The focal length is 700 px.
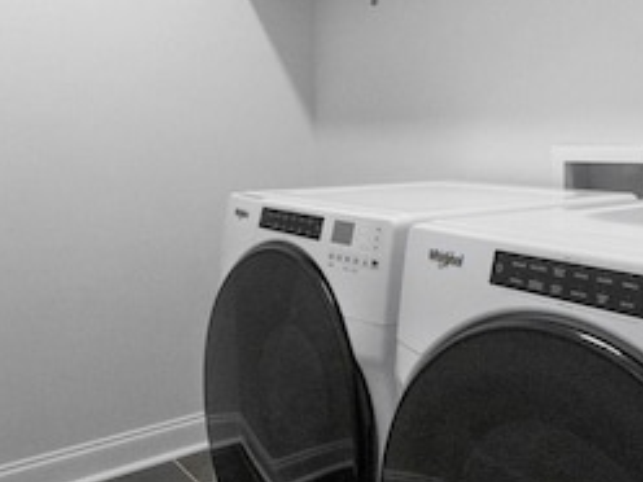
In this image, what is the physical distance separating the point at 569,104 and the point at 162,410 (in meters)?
1.64

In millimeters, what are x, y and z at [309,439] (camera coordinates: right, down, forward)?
(-6, 311, 1227)

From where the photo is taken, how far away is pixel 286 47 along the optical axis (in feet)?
8.27

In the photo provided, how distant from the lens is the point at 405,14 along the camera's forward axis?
2099 millimetres

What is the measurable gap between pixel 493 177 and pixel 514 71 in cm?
29

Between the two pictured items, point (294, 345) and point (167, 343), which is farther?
point (167, 343)

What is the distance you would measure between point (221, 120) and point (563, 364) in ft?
6.19

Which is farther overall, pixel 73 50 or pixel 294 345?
pixel 73 50

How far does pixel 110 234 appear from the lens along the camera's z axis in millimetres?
2309

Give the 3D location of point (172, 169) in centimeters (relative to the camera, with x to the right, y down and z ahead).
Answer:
(-46, -25, 238)

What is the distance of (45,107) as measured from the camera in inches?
85.0

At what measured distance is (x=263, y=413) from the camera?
1.36 m

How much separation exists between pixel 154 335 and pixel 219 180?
1.73 ft

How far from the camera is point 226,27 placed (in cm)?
238

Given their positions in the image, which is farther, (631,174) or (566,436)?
(631,174)

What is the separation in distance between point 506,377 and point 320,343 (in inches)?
17.4

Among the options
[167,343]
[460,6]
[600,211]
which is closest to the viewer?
[600,211]

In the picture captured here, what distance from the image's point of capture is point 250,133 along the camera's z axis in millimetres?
2495

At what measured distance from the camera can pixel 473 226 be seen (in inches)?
36.5

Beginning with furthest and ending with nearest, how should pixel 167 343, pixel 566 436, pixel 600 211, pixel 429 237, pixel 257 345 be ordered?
pixel 167 343 → pixel 257 345 → pixel 600 211 → pixel 429 237 → pixel 566 436

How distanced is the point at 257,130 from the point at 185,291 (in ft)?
1.91

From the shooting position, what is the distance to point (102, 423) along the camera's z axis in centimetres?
239

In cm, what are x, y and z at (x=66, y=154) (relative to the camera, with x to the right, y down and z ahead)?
(-73, -27, 221)
